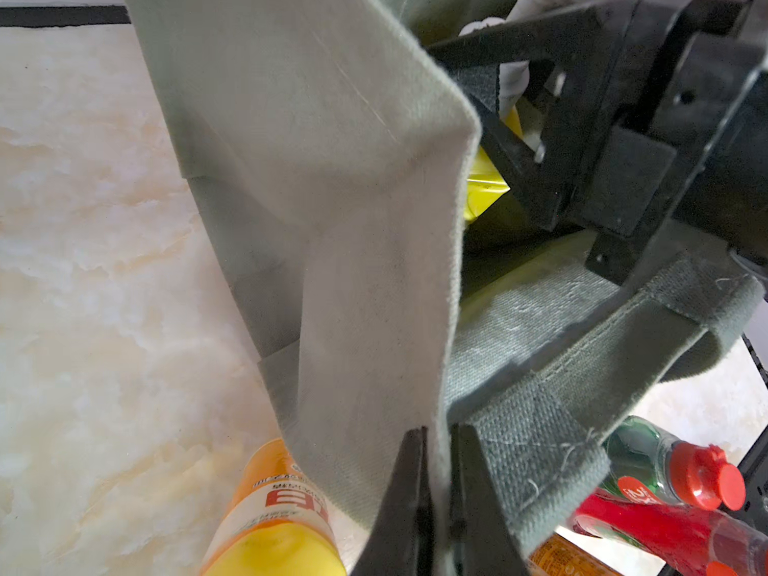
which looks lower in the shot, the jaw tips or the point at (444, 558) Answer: the point at (444, 558)
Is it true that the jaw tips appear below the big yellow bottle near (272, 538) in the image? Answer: no
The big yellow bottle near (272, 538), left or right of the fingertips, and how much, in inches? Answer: left 2.2in
